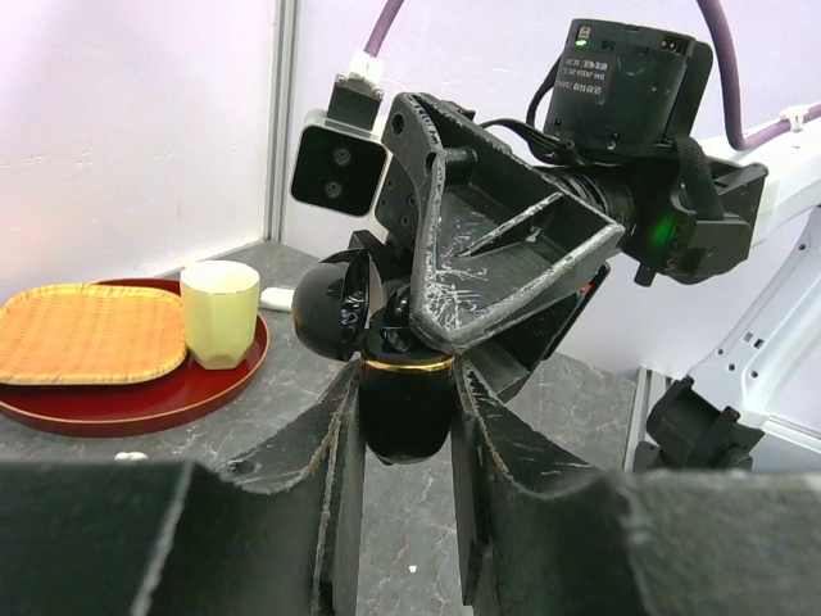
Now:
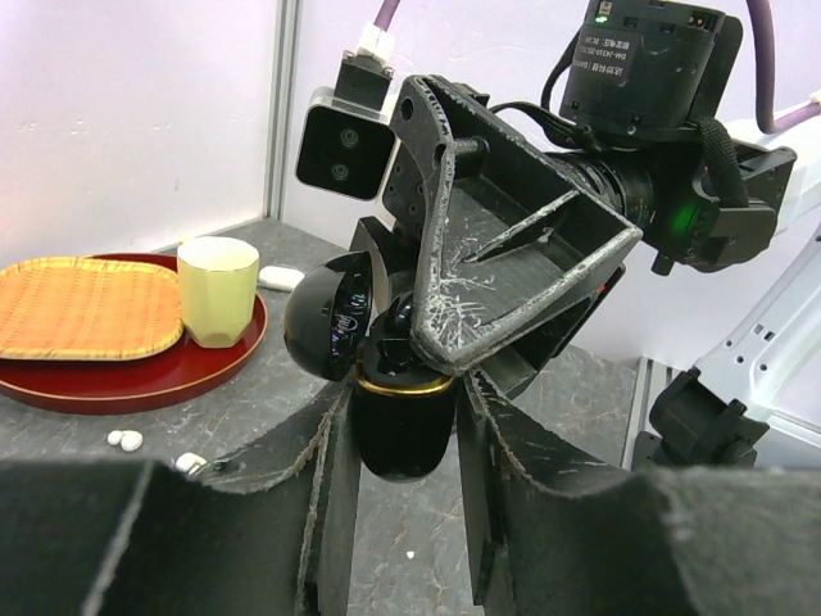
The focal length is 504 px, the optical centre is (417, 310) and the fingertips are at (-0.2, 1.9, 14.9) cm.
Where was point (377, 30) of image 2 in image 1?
[367, 56]
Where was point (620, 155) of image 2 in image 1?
[601, 170]
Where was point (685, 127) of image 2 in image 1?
[662, 144]
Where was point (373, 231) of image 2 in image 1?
[367, 243]
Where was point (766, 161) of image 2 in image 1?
[739, 176]
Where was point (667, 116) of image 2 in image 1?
[645, 133]
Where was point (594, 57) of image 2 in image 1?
[575, 77]
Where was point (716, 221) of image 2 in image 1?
[693, 233]
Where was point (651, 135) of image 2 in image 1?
[629, 150]
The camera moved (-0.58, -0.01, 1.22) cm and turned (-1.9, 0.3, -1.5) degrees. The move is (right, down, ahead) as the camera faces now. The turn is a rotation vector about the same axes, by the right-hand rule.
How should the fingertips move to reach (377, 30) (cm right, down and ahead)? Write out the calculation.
Match in image 1: (367, 56)
Lens distortion: small
Without the rotation = (367, 56) rotated by (1.9, -0.3, 1.5) degrees = (370, 33)
Parallax in x = 370 - 377 = -7 px, too small to triangulate
Depth ≈ 23.0 cm
Right of the camera = (x - centre x) * depth / focal length = (377 - 417) * 23.0 / 504 = -1.8 cm
Down from the camera = (y - centre y) * depth / focal length = (30 - 310) * 23.0 / 504 = -12.8 cm
From the fingertips = (right, down, depth) - fingertips = (-1.8, -12.8, 23.0) - (-0.2, 1.9, 14.9) = (-1.6, -14.7, 8.1) cm
Would the fingertips close on that exact spot? no
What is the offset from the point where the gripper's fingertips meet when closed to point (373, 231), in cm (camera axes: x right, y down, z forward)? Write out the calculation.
Match in image 1: (367, 243)
Lens distortion: small
Without the rotation = (367, 243) rotated by (1.9, -0.3, 1.5) degrees = (366, 225)
Parallax in x = 366 - 373 = -7 px, too small to triangulate
Depth ≈ 21.0 cm
Right of the camera = (x - centre x) * depth / focal length = (373 - 417) * 21.0 / 504 = -1.8 cm
Down from the camera = (y - centre y) * depth / focal length = (231 - 310) * 21.0 / 504 = -3.3 cm
From the fingertips = (right, down, depth) - fingertips = (-1.8, -3.3, 21.0) - (-0.2, 1.9, 14.9) = (-1.6, -5.2, 6.1) cm
Would the fingertips close on that exact spot? no
